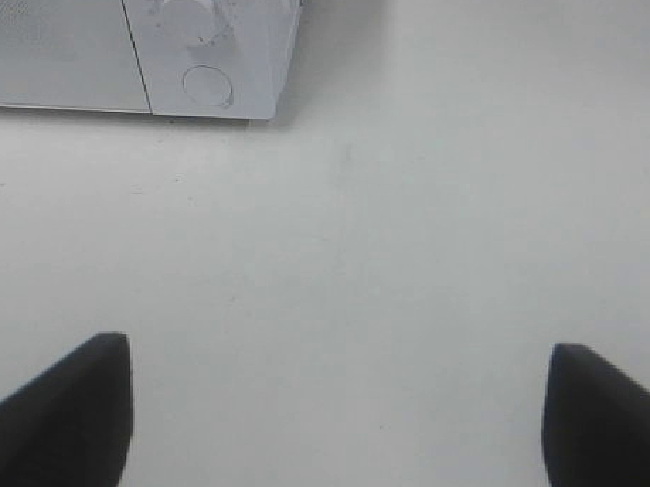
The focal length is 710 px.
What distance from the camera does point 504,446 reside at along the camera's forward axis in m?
0.376

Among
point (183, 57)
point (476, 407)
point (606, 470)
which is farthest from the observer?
point (183, 57)

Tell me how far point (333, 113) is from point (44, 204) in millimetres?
219

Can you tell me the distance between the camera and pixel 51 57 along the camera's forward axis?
1.605ft

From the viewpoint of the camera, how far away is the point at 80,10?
458mm

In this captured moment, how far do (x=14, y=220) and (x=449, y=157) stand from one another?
0.303 metres

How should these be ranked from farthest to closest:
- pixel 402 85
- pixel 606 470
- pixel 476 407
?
1. pixel 402 85
2. pixel 476 407
3. pixel 606 470

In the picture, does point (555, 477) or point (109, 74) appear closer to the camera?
point (555, 477)

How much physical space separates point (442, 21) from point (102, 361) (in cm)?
58.4

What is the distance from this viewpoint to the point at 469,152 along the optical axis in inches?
20.43

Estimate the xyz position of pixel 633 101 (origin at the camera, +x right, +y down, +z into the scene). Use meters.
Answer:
(0.245, -0.113, 0.552)

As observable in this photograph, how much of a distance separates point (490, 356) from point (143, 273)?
21.8 centimetres

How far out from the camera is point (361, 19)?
63.4 centimetres

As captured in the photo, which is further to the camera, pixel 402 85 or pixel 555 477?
pixel 402 85

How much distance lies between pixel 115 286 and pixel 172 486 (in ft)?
0.438

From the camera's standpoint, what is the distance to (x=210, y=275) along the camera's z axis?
1.480 ft

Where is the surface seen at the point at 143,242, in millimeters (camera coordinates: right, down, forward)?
(-118, -1, 468)

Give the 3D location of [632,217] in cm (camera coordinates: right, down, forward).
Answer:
(20.8, -1.8, 47.5)

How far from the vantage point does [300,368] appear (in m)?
0.408

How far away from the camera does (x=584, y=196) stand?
48.8cm

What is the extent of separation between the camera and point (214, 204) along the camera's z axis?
1.602 feet

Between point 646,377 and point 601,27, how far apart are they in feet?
1.151
